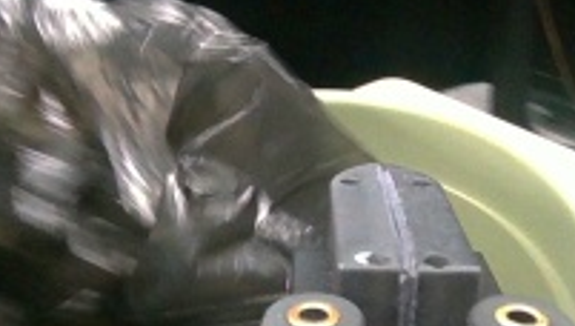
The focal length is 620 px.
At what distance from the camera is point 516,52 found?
1.592 m

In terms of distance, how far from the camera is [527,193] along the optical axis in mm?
207

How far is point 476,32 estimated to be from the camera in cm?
165.2

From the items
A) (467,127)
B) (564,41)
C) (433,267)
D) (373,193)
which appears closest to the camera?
(433,267)

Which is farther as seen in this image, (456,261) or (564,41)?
(564,41)

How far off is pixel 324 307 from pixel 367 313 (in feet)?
0.034

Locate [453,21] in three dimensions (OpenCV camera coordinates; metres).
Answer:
(0.431, -0.367, 1.595)

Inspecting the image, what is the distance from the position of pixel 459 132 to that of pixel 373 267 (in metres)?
0.163

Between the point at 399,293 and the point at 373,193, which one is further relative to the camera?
the point at 373,193

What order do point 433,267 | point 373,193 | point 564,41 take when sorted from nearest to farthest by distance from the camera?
point 433,267 → point 373,193 → point 564,41

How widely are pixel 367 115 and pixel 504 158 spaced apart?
64 millimetres

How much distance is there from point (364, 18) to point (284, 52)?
0.219 metres

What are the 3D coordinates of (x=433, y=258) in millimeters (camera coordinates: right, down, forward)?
(19, 13, 82)

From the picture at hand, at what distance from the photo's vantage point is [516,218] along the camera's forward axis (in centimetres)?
21.6

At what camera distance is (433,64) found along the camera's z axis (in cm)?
162.5

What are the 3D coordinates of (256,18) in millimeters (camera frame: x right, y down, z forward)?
(-65, -306, 1324)

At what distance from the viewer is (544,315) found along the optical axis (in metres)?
0.070

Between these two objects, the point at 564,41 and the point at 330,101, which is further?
the point at 564,41

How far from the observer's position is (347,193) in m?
0.107

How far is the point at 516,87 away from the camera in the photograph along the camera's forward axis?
163.9 centimetres

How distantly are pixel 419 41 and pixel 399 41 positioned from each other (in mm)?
65

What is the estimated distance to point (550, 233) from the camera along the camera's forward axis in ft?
0.648
